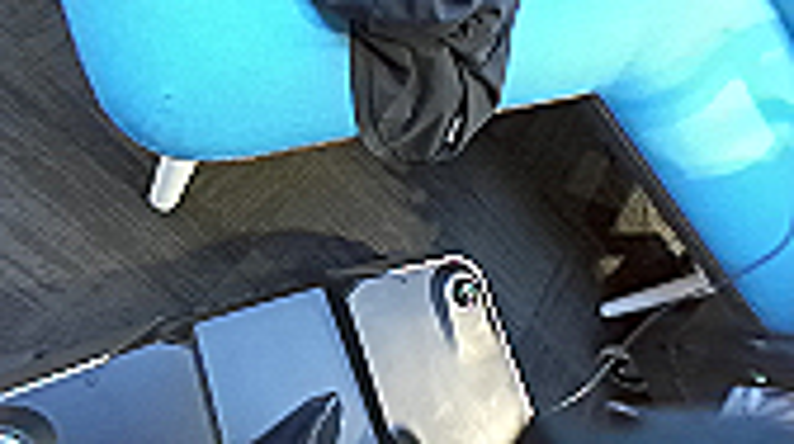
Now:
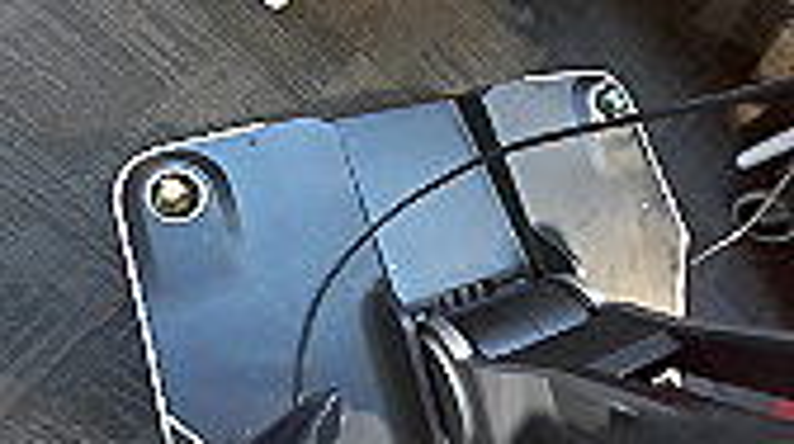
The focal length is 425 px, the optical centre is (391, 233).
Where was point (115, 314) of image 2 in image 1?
out of view
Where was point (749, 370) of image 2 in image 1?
out of view
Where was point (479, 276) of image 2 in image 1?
out of view
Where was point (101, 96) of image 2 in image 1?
out of view
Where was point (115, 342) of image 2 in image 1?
out of view
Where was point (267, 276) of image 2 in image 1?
out of view
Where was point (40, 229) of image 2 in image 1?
out of view
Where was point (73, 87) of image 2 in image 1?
out of view
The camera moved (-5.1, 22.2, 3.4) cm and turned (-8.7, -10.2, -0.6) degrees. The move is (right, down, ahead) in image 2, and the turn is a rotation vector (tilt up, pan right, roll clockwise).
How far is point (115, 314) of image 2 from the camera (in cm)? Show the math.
Match in image 1: out of view, so can't triangulate
Depth by eye ~ 59.3 cm
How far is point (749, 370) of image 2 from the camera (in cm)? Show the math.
Match in image 1: out of view, so can't triangulate
Depth by eye ~ 25.2 cm
